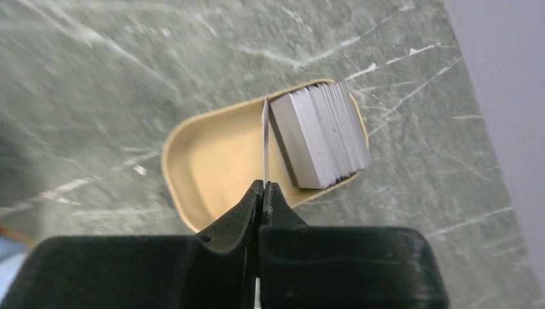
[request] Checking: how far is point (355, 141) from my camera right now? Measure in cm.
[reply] 25.6 centimeters.
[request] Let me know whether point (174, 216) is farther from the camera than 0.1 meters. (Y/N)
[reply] Y.
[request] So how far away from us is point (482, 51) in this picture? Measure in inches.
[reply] 15.1 inches.
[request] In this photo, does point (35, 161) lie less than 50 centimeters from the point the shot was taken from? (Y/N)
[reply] Y.
